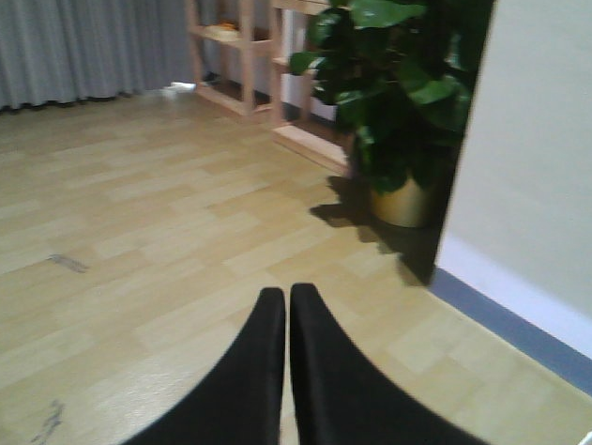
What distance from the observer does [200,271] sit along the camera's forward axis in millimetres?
1618

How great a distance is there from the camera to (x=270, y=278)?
1610 millimetres

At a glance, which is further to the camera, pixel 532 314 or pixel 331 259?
pixel 331 259

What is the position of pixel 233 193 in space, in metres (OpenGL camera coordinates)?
(-0.289, 0.130, -2.117)

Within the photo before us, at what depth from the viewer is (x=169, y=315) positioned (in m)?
1.43

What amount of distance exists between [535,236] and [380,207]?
736 millimetres

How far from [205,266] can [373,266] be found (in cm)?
60.4

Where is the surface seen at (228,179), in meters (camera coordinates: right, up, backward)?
(-0.329, 0.206, -2.238)

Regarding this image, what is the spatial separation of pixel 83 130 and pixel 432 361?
2300mm

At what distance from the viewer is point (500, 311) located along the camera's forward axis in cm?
141.2

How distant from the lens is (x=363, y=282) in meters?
1.62

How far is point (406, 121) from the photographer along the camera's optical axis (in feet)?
5.35

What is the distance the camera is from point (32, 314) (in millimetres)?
1397

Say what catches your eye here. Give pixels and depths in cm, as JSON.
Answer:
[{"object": "grey curtain", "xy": [81, 44], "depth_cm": 289.6}]

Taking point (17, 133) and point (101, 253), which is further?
point (17, 133)

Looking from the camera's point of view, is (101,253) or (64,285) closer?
(64,285)

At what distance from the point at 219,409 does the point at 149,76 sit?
3.52 metres

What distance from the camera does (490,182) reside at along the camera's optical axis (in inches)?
51.45
